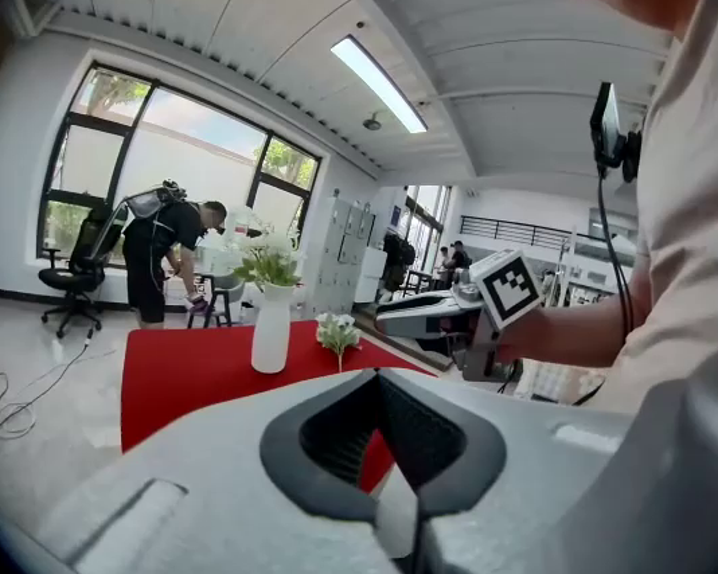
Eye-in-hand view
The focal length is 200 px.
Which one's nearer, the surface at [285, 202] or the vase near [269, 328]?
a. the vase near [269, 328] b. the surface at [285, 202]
a

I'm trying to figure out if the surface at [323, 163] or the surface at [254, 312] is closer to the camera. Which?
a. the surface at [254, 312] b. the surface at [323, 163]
a

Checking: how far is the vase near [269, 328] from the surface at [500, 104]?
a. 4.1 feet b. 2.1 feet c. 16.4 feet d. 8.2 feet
d

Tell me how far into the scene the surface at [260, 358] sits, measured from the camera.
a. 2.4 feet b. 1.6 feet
b

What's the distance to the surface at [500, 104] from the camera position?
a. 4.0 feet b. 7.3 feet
a

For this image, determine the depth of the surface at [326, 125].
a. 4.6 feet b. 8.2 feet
b

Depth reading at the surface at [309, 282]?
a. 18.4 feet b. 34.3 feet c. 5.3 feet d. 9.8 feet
d

